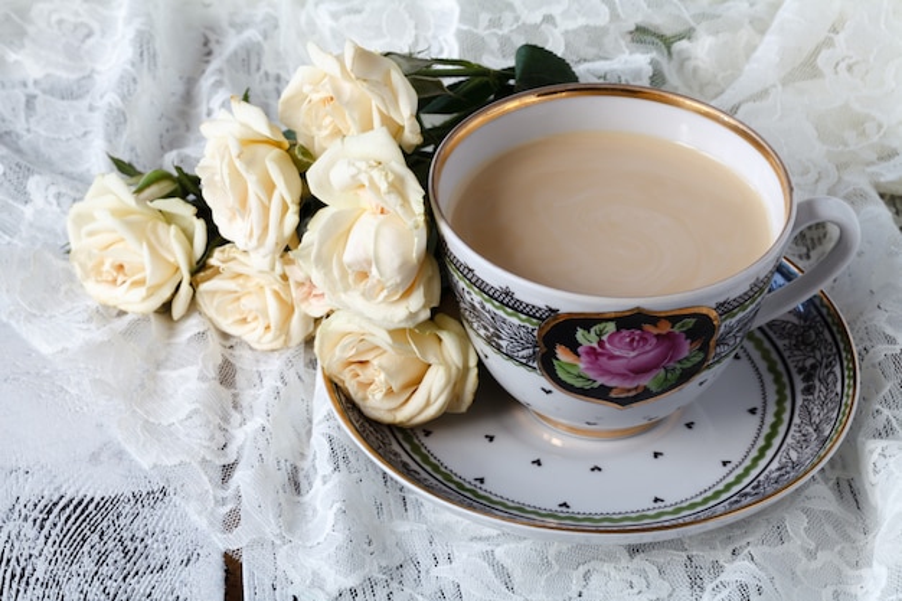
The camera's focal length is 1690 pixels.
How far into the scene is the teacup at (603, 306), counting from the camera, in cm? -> 41.8 cm.
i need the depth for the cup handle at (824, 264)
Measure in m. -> 0.467 m.
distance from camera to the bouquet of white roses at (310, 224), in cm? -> 45.4 cm.
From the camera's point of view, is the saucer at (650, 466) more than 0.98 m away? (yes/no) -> No.
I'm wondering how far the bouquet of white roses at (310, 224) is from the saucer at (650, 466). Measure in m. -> 0.115 m.
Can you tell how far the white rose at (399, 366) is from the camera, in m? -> 0.464 m.
